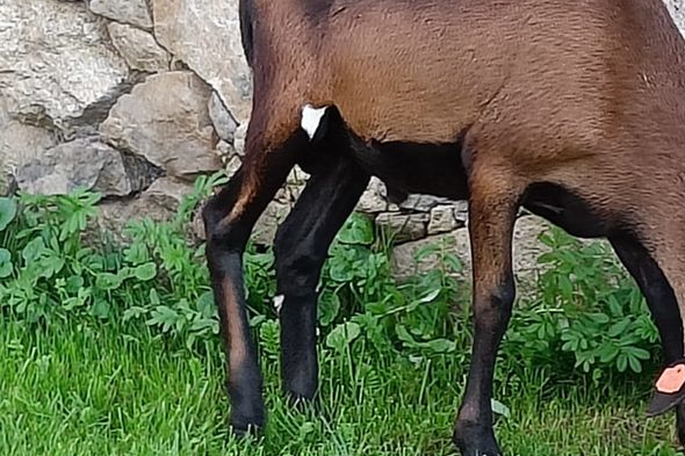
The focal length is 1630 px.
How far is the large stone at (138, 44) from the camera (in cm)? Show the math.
Opposite edges: (113, 21), (156, 72)
Physical size ≈ 25.7 cm
Size in pixels = √((156 − 113)² + (72 − 21)²) = 67 px
Depth = focal length × physical size / size in pixels = 1630 × 25.7 / 67 = 625.2 cm
